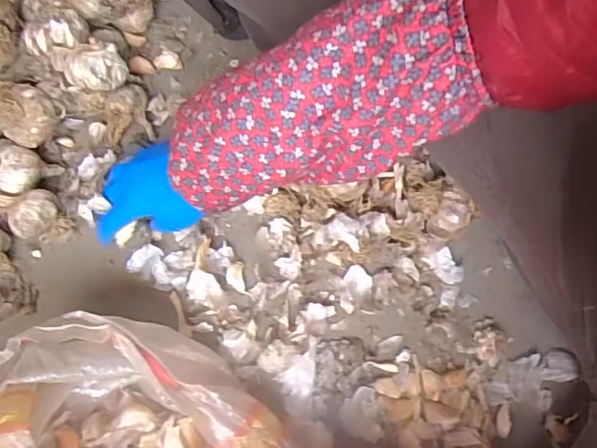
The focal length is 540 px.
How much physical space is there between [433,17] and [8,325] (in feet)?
1.480

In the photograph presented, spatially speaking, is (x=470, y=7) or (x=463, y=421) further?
(x=463, y=421)

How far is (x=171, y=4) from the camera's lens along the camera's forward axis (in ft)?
2.006

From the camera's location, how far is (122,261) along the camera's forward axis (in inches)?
20.80

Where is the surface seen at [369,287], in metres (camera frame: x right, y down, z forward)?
(0.068, 0.061, 0.521)

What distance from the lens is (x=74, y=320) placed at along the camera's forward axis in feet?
1.442

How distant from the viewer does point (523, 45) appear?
0.263 meters

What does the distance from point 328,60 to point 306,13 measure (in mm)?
191

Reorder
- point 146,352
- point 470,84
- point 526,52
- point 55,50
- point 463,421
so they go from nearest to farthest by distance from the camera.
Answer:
1. point 526,52
2. point 470,84
3. point 146,352
4. point 463,421
5. point 55,50

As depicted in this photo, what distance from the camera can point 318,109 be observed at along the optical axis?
0.350 meters

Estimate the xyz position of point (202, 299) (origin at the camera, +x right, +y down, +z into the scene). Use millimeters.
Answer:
(-90, 70, 506)

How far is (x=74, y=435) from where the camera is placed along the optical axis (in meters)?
0.420

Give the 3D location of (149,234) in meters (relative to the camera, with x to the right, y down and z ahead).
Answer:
(-0.144, 0.010, 0.525)

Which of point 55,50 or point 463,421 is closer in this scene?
point 463,421

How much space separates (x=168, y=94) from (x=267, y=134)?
258 millimetres

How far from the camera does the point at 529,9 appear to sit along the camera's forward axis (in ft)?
0.814

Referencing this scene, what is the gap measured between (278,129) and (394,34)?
0.322 feet

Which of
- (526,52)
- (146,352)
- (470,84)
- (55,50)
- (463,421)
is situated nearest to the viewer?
(526,52)

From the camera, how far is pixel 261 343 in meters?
0.497

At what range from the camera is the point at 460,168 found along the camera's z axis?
18.23 inches

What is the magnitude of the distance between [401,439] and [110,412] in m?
0.249

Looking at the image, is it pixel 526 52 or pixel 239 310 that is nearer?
pixel 526 52

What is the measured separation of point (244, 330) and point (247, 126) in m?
0.206
